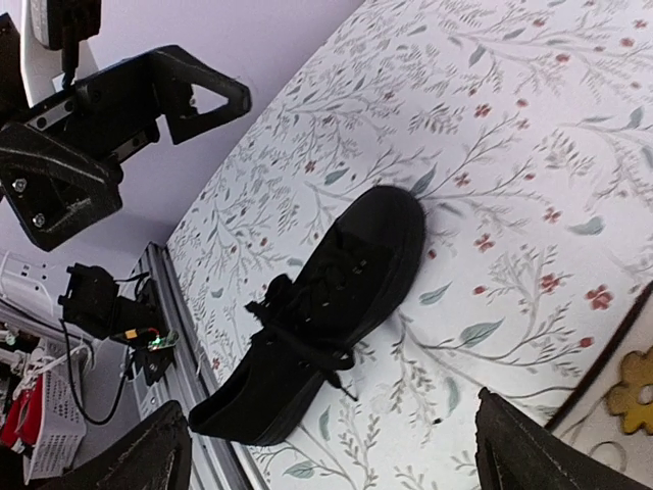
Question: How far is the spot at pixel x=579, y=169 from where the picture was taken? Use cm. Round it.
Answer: ~21 centimetres

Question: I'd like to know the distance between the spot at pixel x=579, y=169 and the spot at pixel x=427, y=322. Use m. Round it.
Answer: ~0.16 metres

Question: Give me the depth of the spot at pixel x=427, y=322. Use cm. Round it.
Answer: ~24 centimetres

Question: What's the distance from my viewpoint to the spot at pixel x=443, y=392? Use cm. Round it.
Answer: ~21 centimetres

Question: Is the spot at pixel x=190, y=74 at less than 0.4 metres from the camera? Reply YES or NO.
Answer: YES

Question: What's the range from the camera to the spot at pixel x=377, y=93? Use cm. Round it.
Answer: ~39 centimetres

